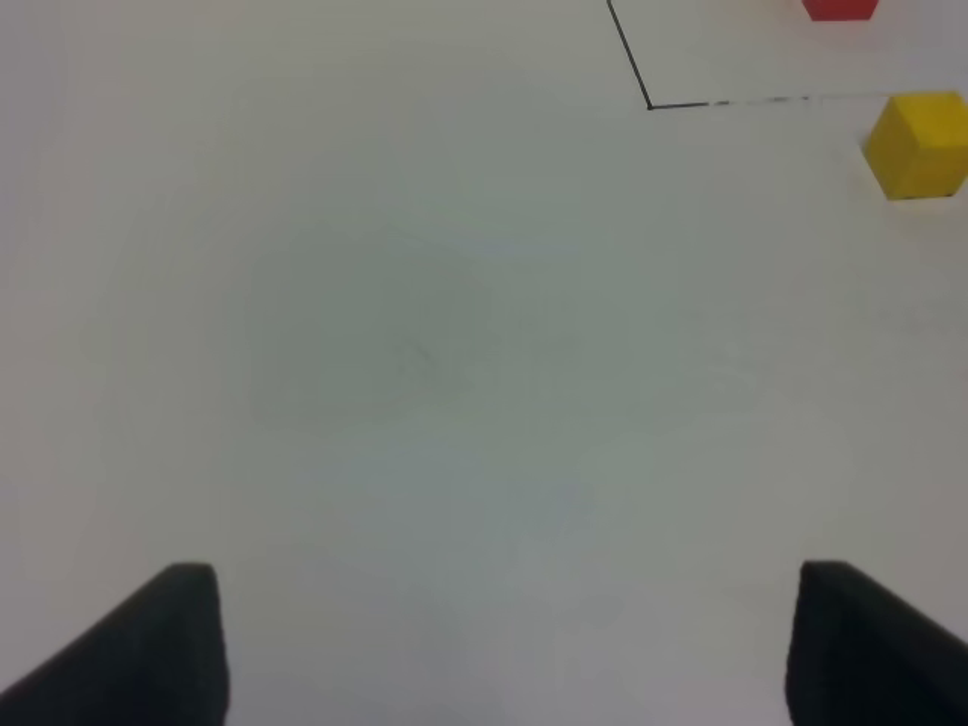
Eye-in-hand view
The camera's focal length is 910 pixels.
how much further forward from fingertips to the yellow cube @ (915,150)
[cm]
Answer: about 36.9 centimeters
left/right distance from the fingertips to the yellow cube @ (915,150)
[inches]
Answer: 8.3 inches right
